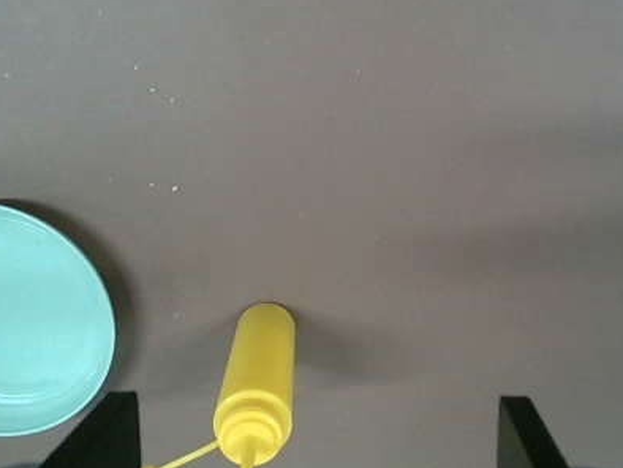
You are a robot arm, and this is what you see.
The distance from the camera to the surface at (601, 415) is 20.4 inches.
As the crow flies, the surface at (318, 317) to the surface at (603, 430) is 10.6 inches.
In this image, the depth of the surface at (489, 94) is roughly 17.5 inches.
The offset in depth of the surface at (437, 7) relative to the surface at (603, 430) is -3.7 inches.
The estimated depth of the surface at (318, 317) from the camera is 20.0 inches.
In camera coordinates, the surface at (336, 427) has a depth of 21.3 inches.
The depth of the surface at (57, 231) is 18.9 inches.
